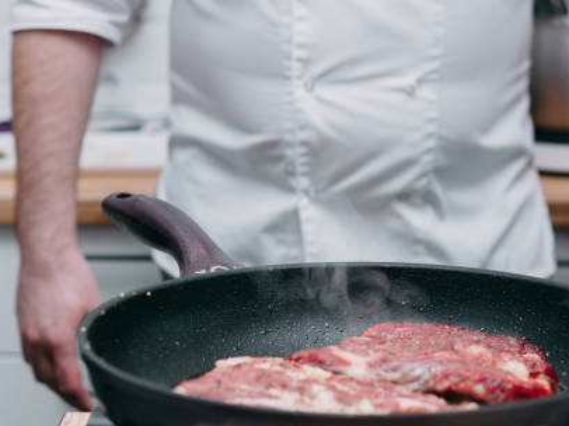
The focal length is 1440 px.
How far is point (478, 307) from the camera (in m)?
0.81
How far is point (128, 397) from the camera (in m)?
0.60
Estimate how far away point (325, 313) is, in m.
0.82
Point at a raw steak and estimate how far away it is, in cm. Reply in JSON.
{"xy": [303, 388], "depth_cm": 66.0}
